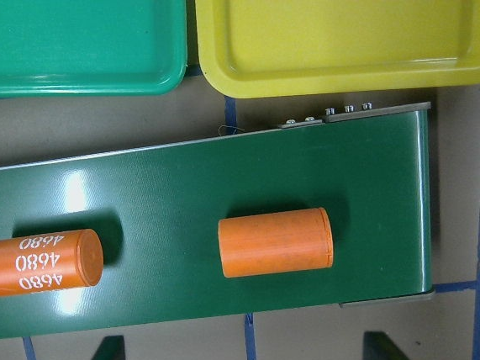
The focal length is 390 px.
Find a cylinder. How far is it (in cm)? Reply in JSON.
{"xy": [55, 261], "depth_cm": 29.6}
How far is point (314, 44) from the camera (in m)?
0.35
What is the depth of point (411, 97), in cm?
35.6
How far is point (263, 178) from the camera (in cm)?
31.1
